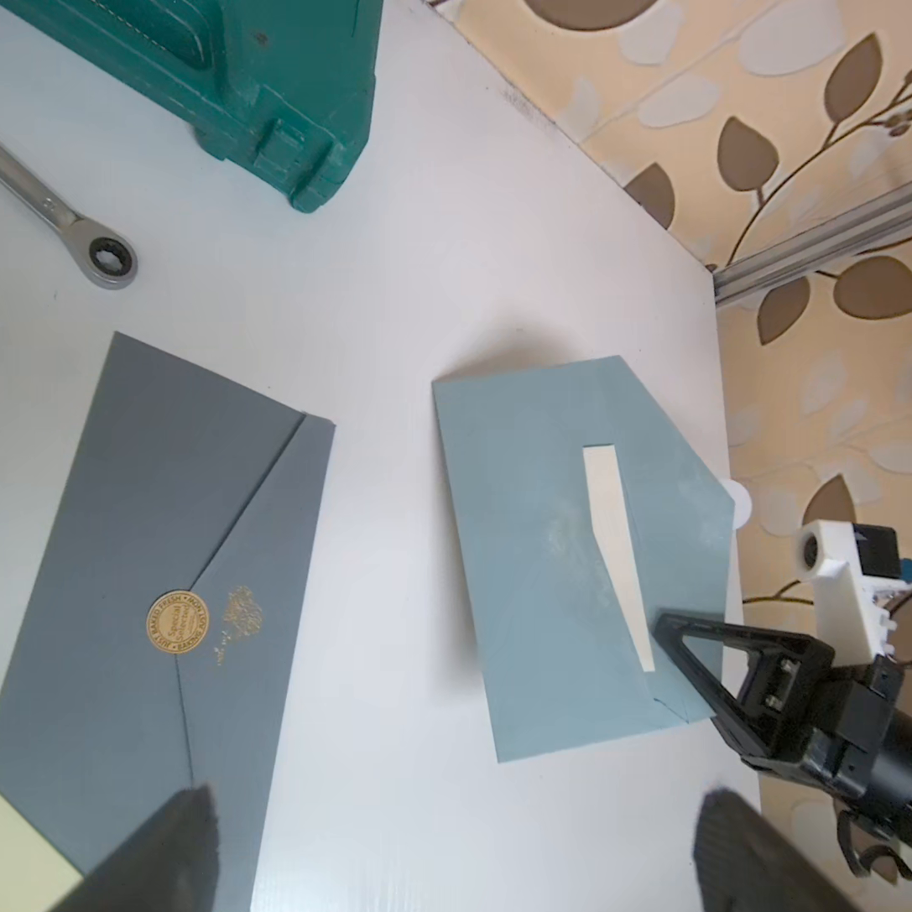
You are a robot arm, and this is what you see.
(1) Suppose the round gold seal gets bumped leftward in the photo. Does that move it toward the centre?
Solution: No.
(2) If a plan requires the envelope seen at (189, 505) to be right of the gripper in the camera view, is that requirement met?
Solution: No.
